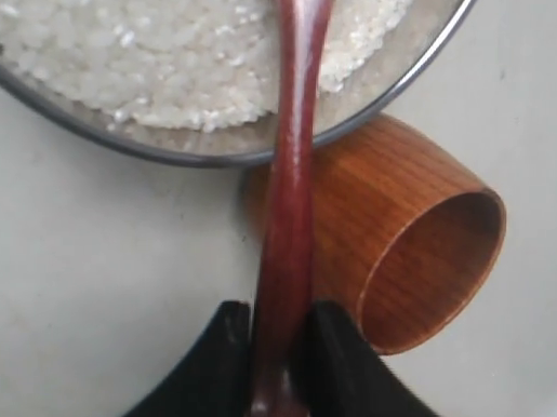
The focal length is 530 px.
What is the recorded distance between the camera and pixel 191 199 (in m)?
0.204

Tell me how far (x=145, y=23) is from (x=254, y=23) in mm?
27

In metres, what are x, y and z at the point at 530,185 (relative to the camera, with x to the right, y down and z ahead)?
(0.162, -0.015, 0.344)

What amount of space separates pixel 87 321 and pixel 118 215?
47 mm

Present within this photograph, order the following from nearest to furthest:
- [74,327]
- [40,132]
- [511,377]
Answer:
1. [40,132]
2. [74,327]
3. [511,377]

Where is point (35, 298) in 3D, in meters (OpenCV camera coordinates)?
(-0.085, 0.032, 0.190)

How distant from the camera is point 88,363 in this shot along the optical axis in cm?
21.8

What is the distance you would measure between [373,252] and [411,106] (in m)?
0.119

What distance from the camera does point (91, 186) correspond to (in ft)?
0.591

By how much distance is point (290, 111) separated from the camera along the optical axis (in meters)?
0.108

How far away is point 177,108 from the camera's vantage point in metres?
0.118

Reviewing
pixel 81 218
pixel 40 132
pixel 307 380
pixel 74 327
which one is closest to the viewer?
pixel 307 380

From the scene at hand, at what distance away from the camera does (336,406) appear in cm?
8.1

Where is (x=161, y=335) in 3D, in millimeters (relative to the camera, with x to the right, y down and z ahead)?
(-50, 55, 232)

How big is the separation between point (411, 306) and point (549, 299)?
0.320 metres

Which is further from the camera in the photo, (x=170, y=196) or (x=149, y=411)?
(x=170, y=196)

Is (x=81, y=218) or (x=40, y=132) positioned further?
(x=81, y=218)

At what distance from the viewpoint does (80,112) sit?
10.5cm

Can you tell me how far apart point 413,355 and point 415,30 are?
283mm

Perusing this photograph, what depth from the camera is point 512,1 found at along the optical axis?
24.8cm

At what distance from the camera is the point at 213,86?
12.0 centimetres

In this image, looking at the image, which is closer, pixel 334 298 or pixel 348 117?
pixel 348 117

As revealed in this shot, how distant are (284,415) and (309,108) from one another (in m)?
0.061
